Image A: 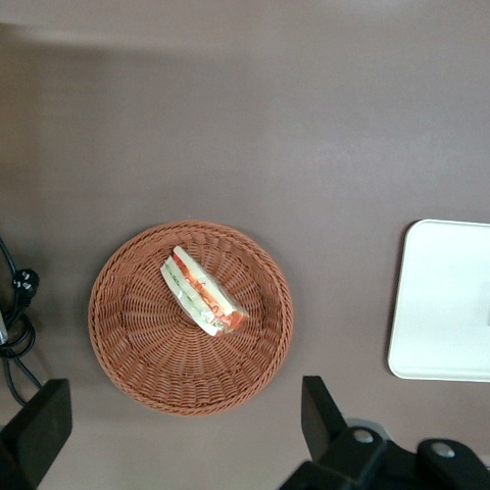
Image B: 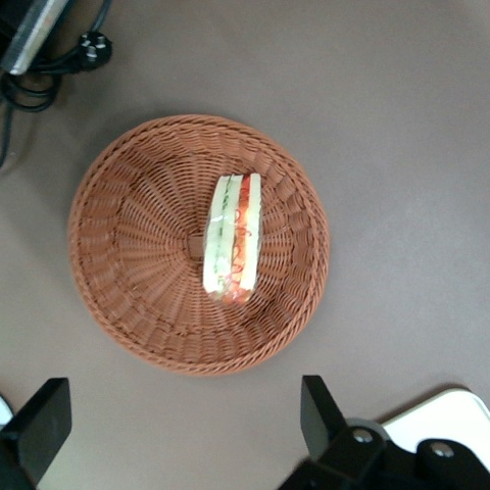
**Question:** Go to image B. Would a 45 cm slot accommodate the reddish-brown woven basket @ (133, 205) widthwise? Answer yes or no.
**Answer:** yes

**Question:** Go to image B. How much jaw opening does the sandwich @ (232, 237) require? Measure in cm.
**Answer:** The breadth of the sandwich @ (232, 237) is about 5.4 cm.

